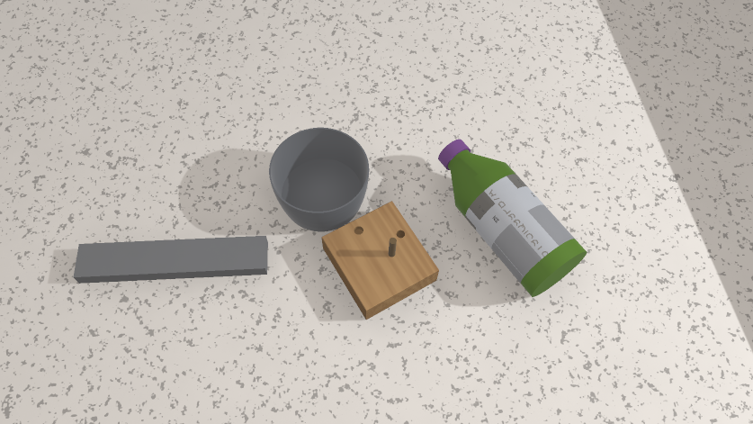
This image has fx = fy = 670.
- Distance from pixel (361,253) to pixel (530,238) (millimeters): 152
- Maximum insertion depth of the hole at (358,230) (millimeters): 6
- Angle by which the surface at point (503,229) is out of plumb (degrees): 44
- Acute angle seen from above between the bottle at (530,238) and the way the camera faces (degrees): 36
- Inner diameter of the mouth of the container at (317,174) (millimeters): 90
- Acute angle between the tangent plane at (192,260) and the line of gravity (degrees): 90
